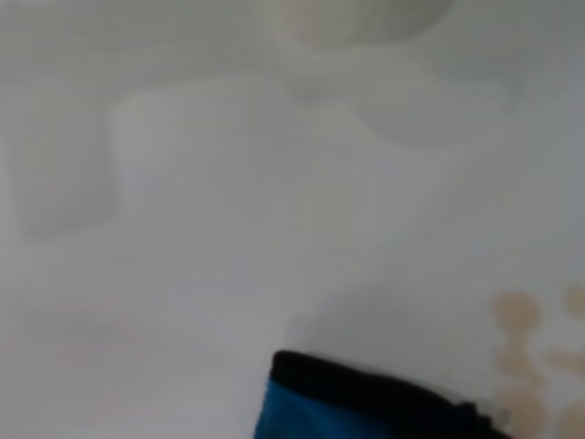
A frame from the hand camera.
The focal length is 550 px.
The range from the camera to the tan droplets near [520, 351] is 19.4 centimetres.
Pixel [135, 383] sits 21.3 centimetres from the camera.
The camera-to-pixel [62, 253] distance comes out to 23.4 centimetres.
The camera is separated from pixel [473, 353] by 19.6 centimetres.
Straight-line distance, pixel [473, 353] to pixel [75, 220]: 16.8 centimetres.
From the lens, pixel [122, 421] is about 21.0 centimetres away.
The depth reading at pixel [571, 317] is 19.4 centimetres.
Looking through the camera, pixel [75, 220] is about 23.7 centimetres away.
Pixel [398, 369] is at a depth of 19.8 centimetres.
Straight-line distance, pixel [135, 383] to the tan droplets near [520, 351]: 14.1 centimetres.
